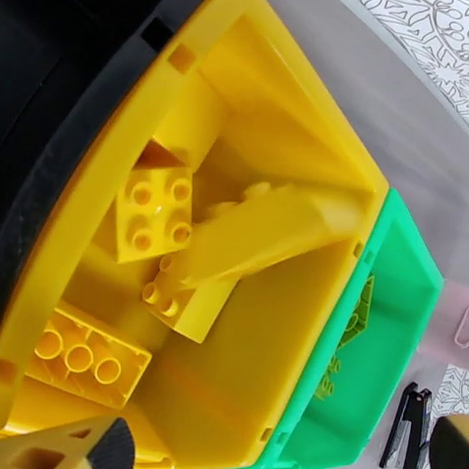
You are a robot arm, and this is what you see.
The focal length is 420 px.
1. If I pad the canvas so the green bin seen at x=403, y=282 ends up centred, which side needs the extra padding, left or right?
right
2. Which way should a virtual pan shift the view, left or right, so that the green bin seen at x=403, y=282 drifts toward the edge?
left
